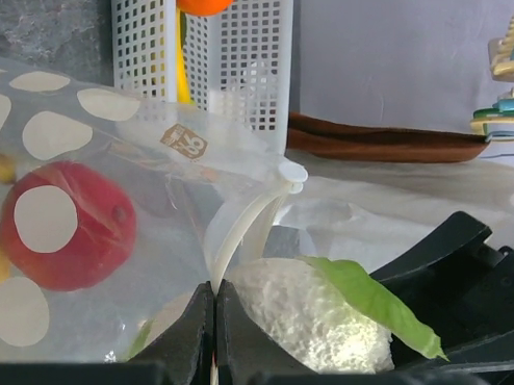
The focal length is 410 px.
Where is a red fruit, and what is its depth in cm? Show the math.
Position in the image: (102, 242)
Edge pixels: (22, 270), (111, 181)
Span in the image = √((111 − 22)² + (270 − 181)²) = 126 px
Actual span ≈ 5.4 cm
Distance from the camera = focal length × actual span ÷ span in the image = 410 × 5.4 ÷ 126 = 17.6 cm
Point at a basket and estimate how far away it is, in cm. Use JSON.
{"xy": [236, 50], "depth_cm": 55.0}
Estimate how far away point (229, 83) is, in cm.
56.3
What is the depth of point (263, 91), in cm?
55.2
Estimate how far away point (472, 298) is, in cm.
22.1
